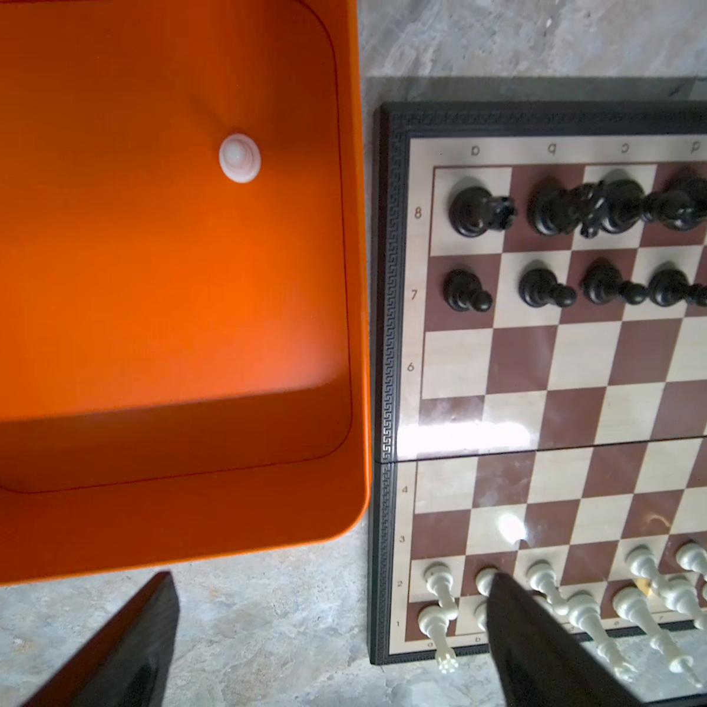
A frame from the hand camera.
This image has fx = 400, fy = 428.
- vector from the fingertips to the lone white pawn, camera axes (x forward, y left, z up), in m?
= 0.054, 0.033, 0.122
